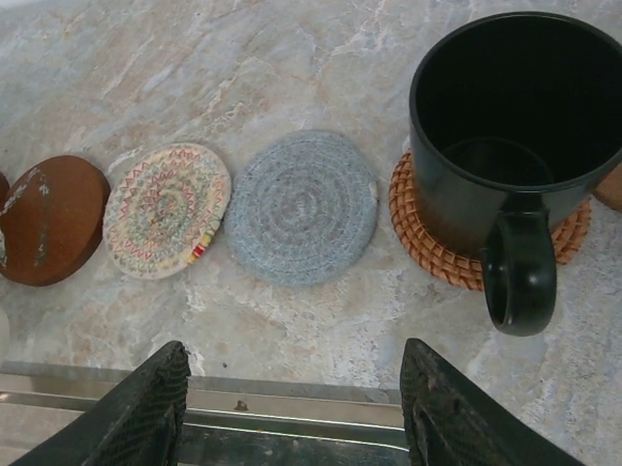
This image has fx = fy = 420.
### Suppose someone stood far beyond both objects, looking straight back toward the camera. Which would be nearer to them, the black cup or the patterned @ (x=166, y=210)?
The patterned

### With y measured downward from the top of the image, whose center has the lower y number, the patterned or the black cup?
The black cup

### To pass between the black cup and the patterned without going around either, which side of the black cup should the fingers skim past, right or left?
Left

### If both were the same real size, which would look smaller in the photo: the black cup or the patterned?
The patterned

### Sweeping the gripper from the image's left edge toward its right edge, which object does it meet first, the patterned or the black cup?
The patterned

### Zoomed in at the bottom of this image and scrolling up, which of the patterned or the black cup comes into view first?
The patterned

